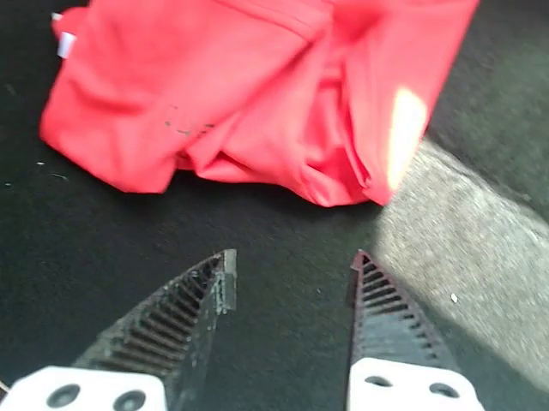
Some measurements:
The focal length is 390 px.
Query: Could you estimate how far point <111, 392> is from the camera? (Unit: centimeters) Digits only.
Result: 7.0
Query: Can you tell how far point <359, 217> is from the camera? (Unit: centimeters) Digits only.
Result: 23.0
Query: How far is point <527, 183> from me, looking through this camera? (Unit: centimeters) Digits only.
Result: 21.9
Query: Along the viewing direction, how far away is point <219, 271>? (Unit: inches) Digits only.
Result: 4.8
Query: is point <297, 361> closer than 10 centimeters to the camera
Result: no
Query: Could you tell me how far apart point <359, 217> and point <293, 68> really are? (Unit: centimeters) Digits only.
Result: 9.6
